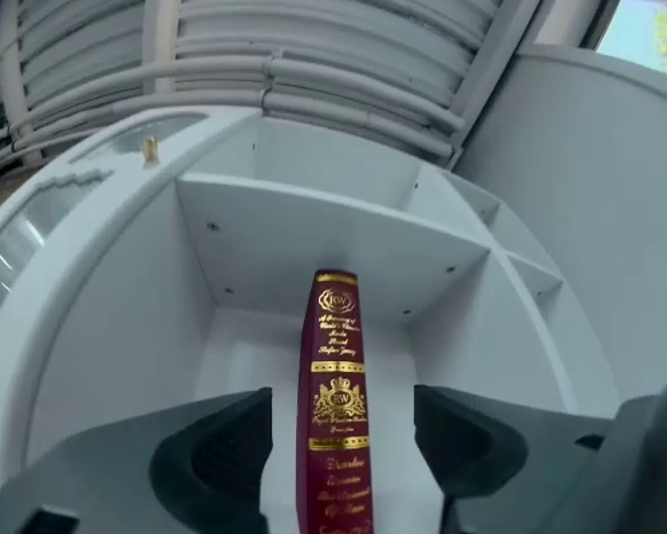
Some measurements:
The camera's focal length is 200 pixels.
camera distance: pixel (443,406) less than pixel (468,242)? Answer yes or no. yes
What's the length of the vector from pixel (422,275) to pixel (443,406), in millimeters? approx. 237 millimeters
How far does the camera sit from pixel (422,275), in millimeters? approx. 272 millimeters
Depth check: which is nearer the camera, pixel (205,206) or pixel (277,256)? pixel (205,206)
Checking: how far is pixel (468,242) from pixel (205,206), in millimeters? approx. 306 millimeters
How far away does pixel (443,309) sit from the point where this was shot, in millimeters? approx. 300 millimeters
